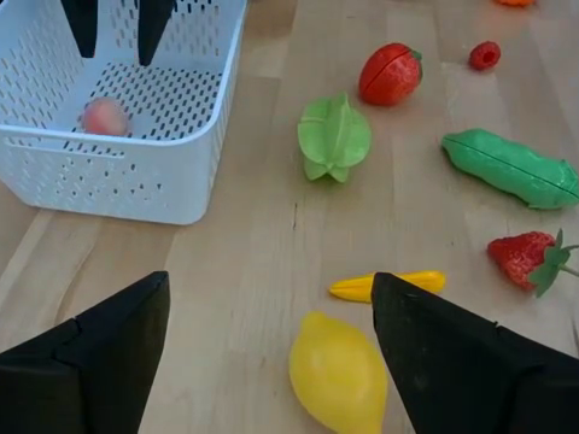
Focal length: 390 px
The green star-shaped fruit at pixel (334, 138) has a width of 48 millimetres.
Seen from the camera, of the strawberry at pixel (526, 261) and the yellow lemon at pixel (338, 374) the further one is the strawberry.
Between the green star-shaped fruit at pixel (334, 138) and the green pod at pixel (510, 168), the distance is 121 millimetres.
